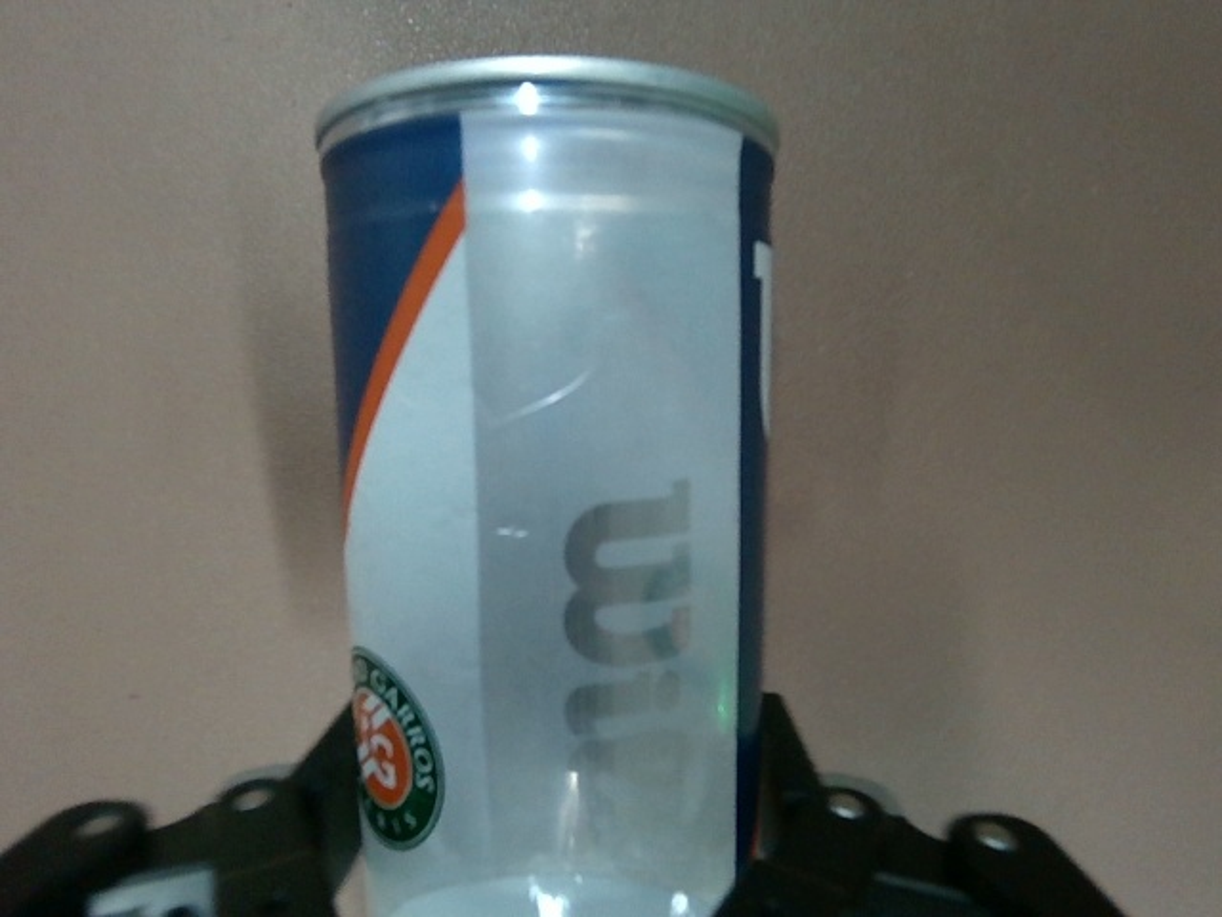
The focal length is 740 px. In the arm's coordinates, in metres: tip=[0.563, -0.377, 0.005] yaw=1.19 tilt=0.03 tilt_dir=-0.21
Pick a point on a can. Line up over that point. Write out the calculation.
Can: pixel (554, 516)
Going straight down, the gripper lands at: (574, 717)
Offset right in the picture: about 0.004 m
Offset up in the picture: about 0.064 m
Picture right, in the arm's axes = (cos(yaw), sin(yaw)) = (cos(1.19), sin(1.19)) = (0.372, 0.928)
Picture up, in the arm's axes = (-sin(yaw), cos(yaw)) = (-0.928, 0.372)
Move = offset right * picture right + offset up * picture up = 0.004 * (0.372, 0.928) + 0.064 * (-0.928, 0.372) = (-0.058, 0.028) m
New position = tip + move = (0.563, -0.377) + (-0.058, 0.028) = (0.505, -0.349) m
Distance to move = sqrt((-0.058)^2 + 0.028^2) = 0.064 m
Lined up to begin with (within 0.02 m)? 0.064 >= 0.02, so no
